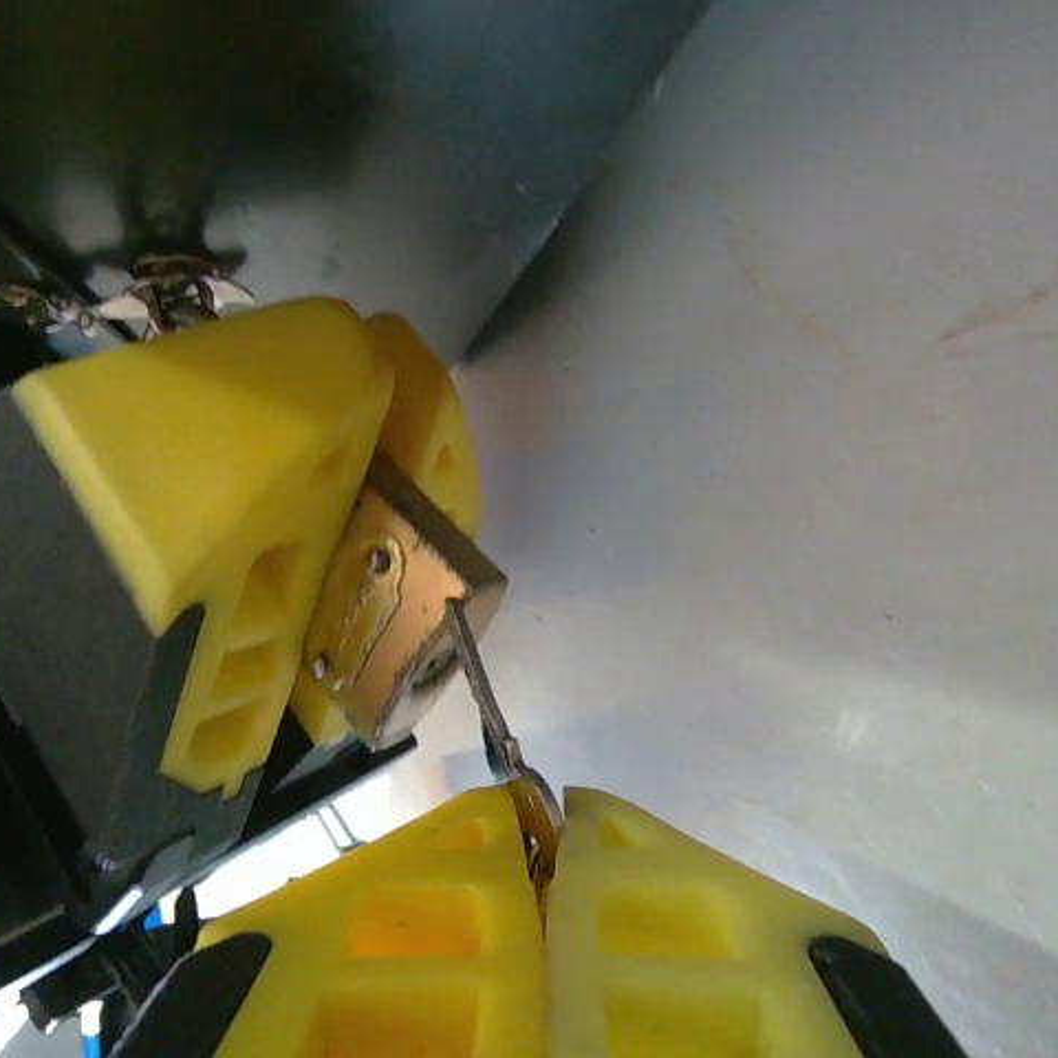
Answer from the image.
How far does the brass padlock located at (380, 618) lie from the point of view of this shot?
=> approx. 107 mm
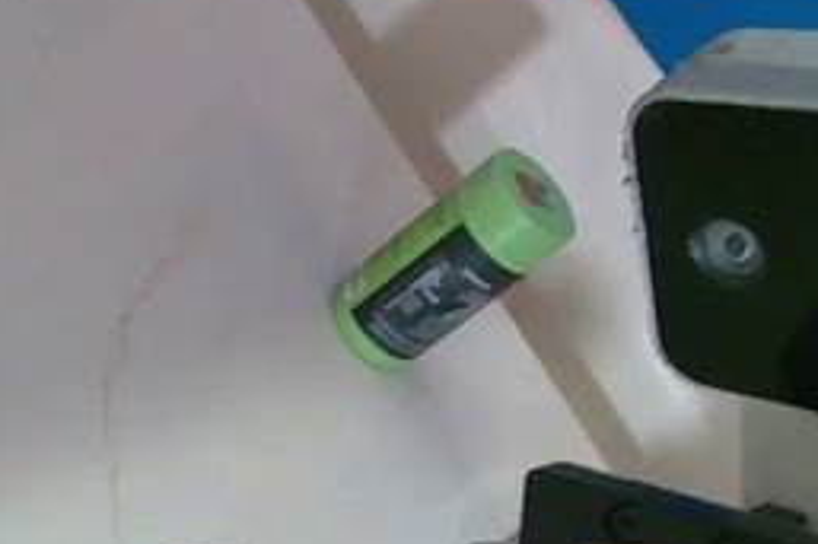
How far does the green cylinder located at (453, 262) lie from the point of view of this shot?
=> approx. 530 mm
